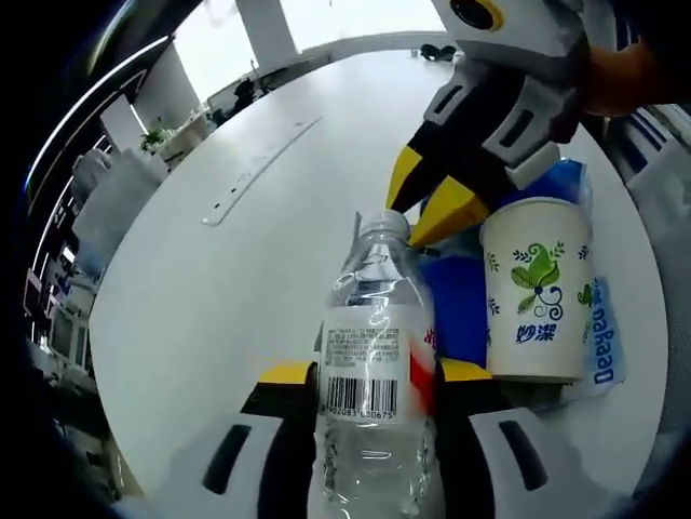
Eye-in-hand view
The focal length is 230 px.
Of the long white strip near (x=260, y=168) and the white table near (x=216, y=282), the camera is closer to the white table.
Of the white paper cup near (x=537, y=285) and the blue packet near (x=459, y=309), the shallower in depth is the white paper cup.
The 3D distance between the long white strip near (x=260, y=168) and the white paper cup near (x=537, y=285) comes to 0.363 meters.
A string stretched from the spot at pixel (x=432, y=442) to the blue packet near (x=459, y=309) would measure 0.082 meters.
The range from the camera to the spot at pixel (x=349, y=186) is 0.229 meters.
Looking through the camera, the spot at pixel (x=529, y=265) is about 0.081 meters away.
